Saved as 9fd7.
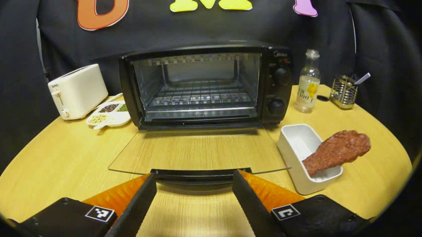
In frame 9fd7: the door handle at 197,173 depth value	18.9 cm
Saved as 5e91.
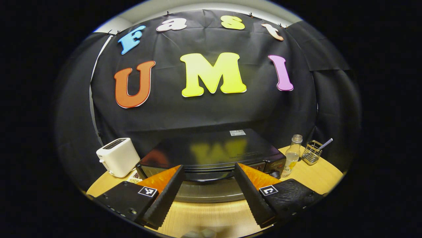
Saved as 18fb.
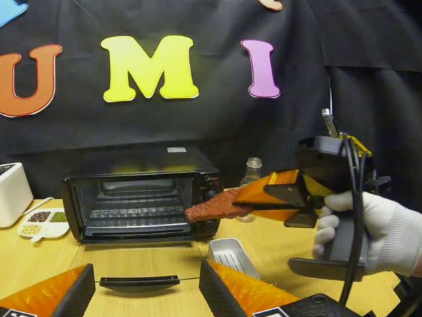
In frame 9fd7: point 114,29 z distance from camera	44.3 cm
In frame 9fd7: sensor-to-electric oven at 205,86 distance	44.1 cm
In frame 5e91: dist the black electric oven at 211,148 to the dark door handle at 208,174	8.2 cm
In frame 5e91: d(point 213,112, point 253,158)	34.7 cm
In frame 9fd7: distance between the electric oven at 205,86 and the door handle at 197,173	31.0 cm
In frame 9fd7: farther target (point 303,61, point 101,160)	Point 303,61
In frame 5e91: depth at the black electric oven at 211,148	22.7 cm
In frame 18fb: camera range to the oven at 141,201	53.8 cm
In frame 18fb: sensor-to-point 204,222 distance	43.9 cm
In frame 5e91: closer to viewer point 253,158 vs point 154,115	Point 253,158
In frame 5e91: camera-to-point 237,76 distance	46.9 cm
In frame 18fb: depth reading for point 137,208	50.1 cm
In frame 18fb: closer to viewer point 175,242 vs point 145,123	Point 175,242
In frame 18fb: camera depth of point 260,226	53.8 cm
